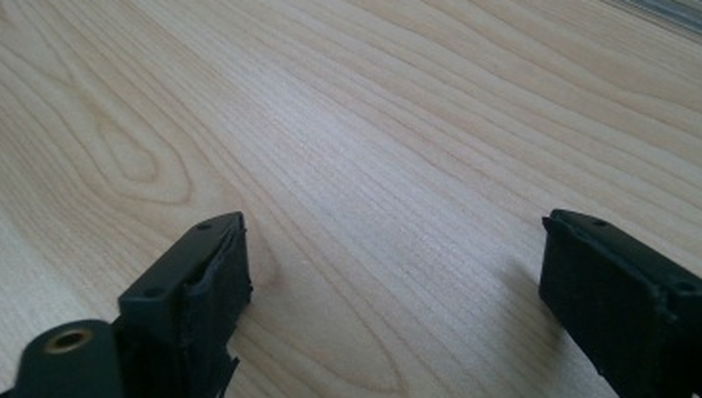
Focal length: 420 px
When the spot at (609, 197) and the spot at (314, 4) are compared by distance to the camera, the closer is the spot at (609, 197).
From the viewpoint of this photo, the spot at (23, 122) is 5.3 inches away.
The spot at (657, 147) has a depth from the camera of 4.9 inches.
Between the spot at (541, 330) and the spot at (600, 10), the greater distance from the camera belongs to the spot at (600, 10).
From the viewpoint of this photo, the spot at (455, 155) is 4.9 inches away.
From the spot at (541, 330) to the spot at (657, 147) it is 2.9 inches.
